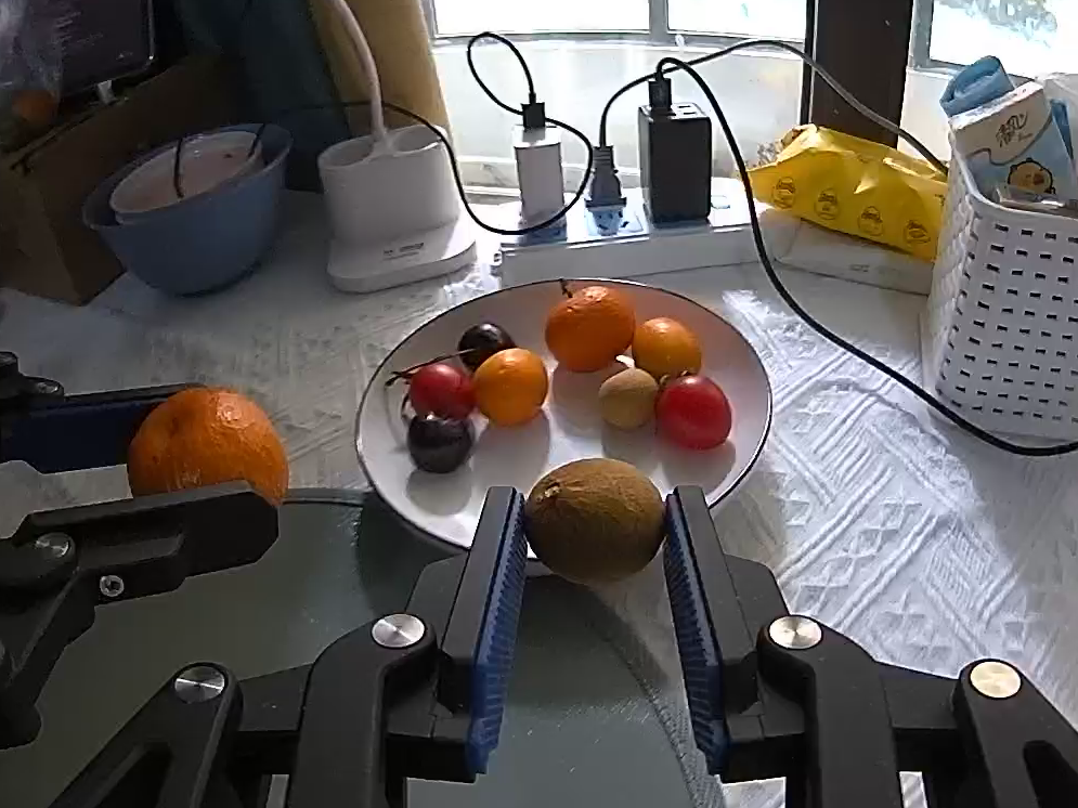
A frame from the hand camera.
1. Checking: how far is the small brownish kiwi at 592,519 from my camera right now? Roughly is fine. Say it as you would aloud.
eleven centimetres
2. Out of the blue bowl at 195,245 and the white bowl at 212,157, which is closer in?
the blue bowl
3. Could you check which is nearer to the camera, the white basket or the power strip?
the white basket
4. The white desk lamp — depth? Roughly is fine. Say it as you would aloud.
forty-three centimetres
